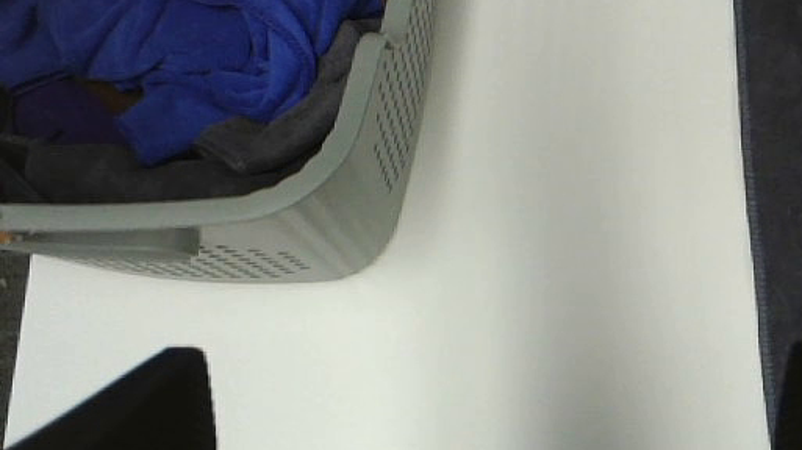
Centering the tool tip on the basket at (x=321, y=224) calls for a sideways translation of 7 cm to the left.
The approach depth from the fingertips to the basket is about 18 cm.
